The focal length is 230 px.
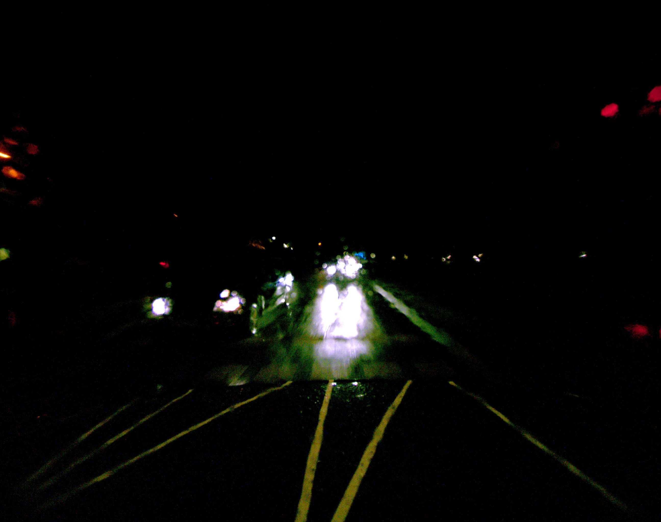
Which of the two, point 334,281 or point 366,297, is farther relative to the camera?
point 334,281

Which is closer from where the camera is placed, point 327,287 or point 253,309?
point 253,309

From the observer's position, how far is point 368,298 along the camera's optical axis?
8.80 m

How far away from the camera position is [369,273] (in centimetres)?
1878

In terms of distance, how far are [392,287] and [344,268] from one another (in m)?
7.29

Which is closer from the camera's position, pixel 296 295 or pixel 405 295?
pixel 405 295

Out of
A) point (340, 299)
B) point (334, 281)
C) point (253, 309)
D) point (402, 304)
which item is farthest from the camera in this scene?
point (334, 281)

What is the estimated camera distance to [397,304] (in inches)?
288

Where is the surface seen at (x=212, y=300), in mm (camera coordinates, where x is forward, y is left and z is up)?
(4202, 2159, -673)

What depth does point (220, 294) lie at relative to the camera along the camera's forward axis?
4.26 meters

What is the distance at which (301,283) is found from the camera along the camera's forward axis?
52.3 feet

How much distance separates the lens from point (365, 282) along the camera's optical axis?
1392cm

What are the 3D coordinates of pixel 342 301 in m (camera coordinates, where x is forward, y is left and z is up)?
(8.57, -0.41, -1.39)

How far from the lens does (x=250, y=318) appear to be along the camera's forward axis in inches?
180

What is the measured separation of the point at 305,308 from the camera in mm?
8000

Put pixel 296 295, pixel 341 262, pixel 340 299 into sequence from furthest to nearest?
pixel 341 262 > pixel 296 295 > pixel 340 299

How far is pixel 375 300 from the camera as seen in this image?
8.49 m

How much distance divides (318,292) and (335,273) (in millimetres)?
5836

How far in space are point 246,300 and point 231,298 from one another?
270 mm

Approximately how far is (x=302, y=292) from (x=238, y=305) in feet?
24.6

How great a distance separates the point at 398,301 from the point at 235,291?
16.6 ft

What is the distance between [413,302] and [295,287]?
8.19 metres

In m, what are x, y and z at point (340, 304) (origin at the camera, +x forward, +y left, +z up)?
(8.10, -0.32, -1.41)
